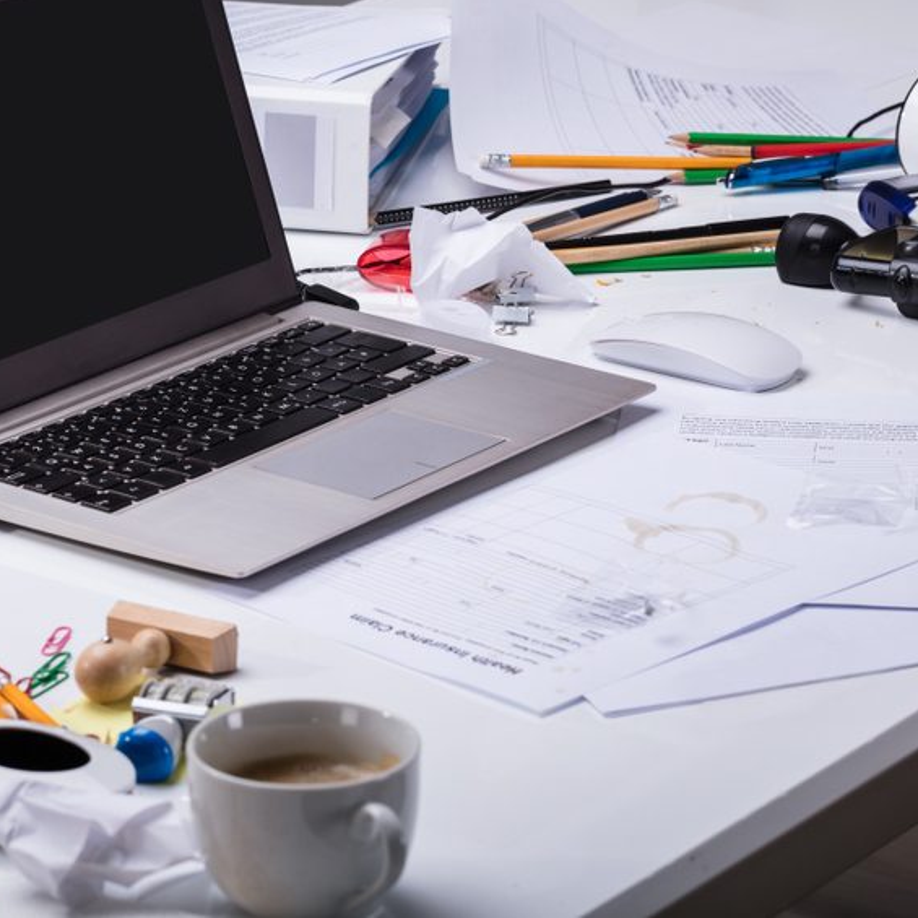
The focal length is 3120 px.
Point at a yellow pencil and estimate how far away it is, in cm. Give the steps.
Position in the image: (610, 163)
Opposite edges: (483, 160), (753, 160)
Apparent size = 753 − 483 = 270 px
Real size ≈ 16.6 cm
Depth = focal length × real size ÷ apparent size = 3120 × 16.6 ÷ 270 = 191.8 cm
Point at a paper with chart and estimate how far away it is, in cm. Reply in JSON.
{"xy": [588, 569], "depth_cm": 138.7}
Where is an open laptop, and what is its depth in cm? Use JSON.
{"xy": [111, 270], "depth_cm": 157.0}
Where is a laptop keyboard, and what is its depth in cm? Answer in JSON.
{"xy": [208, 413], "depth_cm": 151.9}
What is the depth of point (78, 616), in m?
1.364
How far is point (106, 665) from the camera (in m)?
1.284
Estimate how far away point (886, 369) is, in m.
1.623
